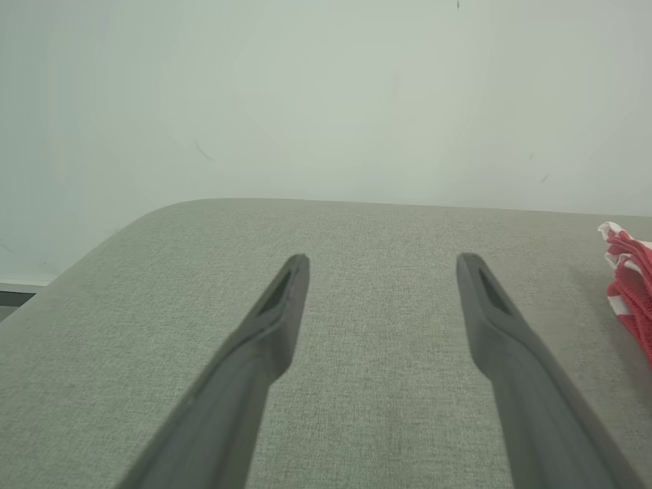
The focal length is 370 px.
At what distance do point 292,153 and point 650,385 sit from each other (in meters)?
0.54

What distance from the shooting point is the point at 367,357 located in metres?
0.24

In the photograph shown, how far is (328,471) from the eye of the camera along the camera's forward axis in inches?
7.60

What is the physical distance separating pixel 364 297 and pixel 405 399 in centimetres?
9.2

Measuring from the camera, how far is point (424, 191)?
24.03 inches

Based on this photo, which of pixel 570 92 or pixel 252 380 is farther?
pixel 570 92

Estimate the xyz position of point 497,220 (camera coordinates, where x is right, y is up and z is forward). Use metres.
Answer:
(0.198, 0.027, 0.408)

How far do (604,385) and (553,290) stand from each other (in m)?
0.09

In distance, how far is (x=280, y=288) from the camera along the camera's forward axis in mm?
97

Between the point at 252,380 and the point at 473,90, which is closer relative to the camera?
the point at 252,380

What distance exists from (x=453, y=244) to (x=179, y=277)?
254mm

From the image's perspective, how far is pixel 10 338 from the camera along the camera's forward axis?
12.13 inches

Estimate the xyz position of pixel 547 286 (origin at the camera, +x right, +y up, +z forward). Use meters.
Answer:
(0.184, -0.036, 0.288)

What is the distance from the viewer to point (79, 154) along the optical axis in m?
0.66

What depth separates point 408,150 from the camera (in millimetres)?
581

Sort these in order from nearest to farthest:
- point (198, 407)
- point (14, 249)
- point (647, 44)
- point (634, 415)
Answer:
point (198, 407) < point (634, 415) < point (647, 44) < point (14, 249)

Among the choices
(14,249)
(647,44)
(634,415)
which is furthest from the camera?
(14,249)

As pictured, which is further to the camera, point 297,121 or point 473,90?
point 297,121

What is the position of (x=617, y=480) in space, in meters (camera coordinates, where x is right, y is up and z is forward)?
(0.040, -0.033, 0.046)

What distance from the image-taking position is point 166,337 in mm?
279

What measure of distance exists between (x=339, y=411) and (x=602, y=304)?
220 mm

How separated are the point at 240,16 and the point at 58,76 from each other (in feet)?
1.02

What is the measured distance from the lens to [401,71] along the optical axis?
52.8cm
